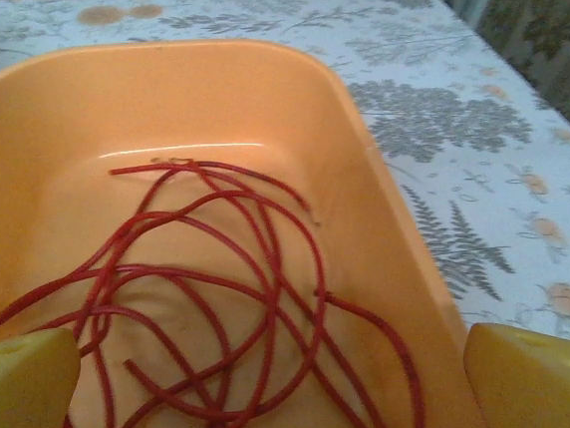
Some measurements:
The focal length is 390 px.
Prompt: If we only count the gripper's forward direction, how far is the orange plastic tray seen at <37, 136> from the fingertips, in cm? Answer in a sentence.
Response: The remaining forward travel before the fingers are even with the orange plastic tray seen at <37, 136> is 12.1 centimetres.

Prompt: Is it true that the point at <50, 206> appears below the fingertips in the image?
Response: No.

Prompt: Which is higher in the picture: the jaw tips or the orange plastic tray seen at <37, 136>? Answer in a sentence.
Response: In the picture, the orange plastic tray seen at <37, 136> appears higher than the jaw tips.

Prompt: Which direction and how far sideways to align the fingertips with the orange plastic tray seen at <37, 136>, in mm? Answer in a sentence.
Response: Laterally, the orange plastic tray seen at <37, 136> lies away from the gripper tips by 116 millimetres left.

